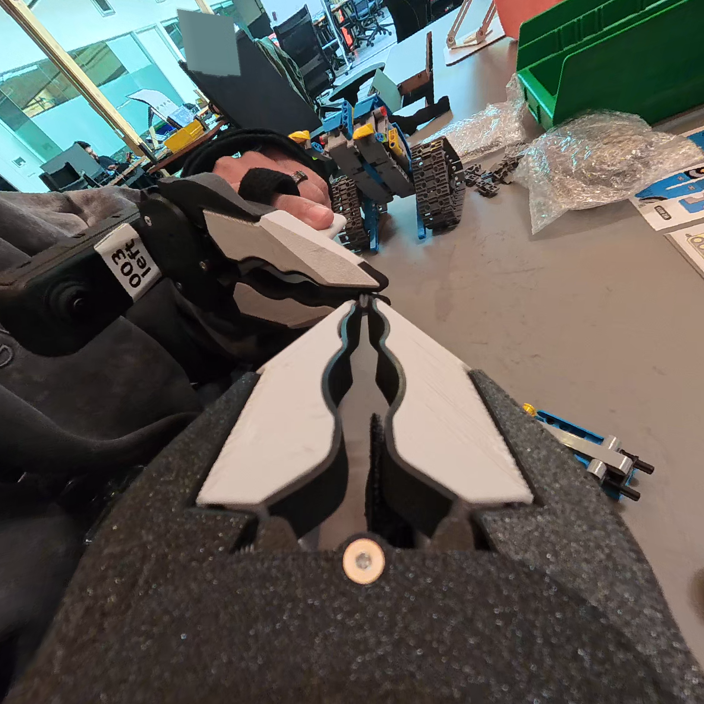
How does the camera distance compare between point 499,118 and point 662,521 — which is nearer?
point 662,521

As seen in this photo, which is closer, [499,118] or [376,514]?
[376,514]

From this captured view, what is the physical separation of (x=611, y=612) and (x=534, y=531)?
0.043ft

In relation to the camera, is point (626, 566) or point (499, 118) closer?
point (626, 566)

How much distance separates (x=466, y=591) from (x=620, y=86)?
0.473m

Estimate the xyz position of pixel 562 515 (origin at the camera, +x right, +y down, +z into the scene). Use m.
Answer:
(0.038, 0.029, 0.061)

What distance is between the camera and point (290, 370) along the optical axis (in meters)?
0.097

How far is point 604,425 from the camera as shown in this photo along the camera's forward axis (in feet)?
0.670

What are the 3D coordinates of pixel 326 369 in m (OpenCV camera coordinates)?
(-0.006, 0.005, 0.096)

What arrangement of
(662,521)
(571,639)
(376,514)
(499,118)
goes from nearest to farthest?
(571,639) → (662,521) → (376,514) → (499,118)

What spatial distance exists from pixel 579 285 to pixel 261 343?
0.982 ft

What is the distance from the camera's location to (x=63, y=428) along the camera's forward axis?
276mm

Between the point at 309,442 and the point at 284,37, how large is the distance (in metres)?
4.496

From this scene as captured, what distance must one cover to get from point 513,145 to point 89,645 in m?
0.571

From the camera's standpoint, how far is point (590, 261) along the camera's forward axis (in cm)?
28.1

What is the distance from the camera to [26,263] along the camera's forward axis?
0.177 metres

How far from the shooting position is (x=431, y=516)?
6.9cm

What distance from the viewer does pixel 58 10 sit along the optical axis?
474.0 centimetres

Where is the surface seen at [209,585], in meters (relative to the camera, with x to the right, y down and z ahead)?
(-0.020, 0.033, 0.051)

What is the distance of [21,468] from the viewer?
255 millimetres

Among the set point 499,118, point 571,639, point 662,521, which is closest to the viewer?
point 571,639

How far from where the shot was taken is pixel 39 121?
480.0 cm

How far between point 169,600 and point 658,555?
21.4 cm
